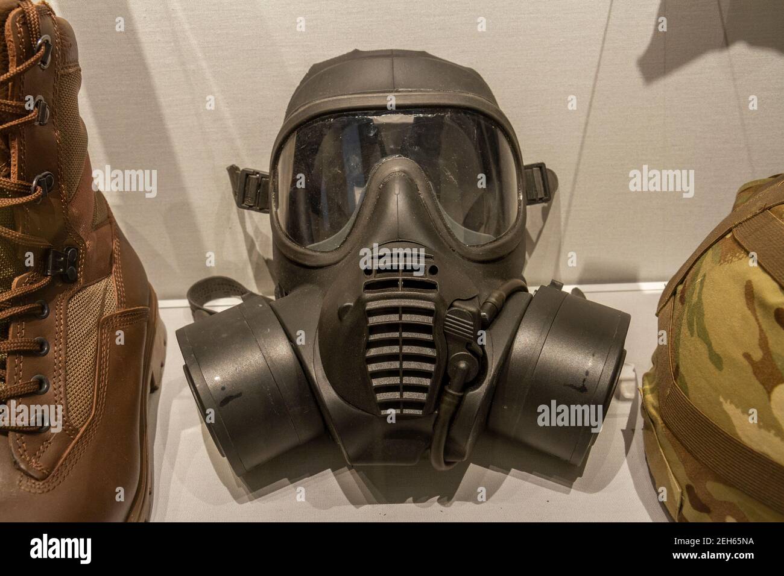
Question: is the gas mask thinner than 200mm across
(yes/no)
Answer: no

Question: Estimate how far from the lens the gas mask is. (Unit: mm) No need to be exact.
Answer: 497

